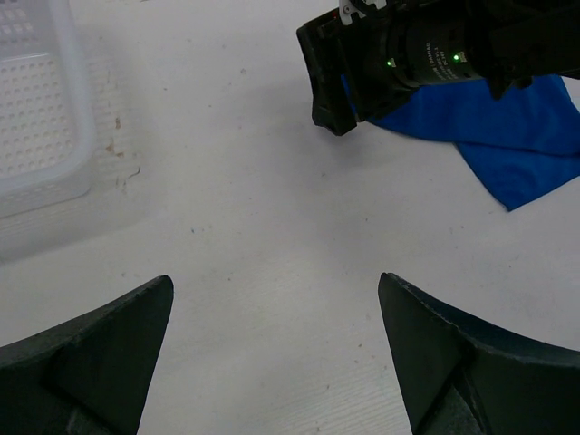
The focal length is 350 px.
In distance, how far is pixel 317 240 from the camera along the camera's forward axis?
379mm

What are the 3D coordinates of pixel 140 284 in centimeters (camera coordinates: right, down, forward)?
(-15.1, 6.1, 33.9)

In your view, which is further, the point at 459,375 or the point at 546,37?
the point at 546,37

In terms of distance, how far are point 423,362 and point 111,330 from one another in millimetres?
89

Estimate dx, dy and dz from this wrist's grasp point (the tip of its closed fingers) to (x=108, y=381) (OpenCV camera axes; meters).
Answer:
(-0.043, 0.019, -0.053)

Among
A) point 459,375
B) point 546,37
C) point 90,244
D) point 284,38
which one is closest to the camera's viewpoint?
point 459,375

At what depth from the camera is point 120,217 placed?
1.177 ft

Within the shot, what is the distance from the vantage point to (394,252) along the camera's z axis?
386mm

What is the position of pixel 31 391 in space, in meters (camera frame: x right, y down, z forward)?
(-0.051, 0.033, 0.067)

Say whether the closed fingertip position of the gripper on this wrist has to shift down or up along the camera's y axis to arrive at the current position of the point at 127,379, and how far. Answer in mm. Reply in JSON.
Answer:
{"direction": "down", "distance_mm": 24}

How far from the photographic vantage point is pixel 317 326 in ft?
1.143

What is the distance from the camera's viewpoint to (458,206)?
1.369 feet

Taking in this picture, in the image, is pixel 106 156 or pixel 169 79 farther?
pixel 169 79

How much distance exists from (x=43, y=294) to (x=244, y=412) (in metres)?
0.215

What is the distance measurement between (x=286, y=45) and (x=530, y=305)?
1.415ft

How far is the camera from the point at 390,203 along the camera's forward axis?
0.406 m

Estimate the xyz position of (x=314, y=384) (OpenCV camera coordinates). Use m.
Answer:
(0.018, 0.154, 0.330)

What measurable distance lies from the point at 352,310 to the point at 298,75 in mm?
296

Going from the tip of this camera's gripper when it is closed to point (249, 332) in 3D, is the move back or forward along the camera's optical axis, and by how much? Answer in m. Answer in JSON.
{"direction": "forward", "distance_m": 0.190}

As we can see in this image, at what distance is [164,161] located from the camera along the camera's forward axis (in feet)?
1.267

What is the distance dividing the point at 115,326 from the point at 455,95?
477 mm

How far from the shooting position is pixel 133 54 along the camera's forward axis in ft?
1.402

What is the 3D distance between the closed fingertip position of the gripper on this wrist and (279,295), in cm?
21.2

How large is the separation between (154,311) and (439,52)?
226 millimetres

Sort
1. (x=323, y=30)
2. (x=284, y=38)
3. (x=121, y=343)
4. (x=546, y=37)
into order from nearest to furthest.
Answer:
(x=121, y=343), (x=546, y=37), (x=323, y=30), (x=284, y=38)

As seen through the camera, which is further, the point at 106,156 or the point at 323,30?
the point at 106,156

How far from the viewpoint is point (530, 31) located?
0.180m
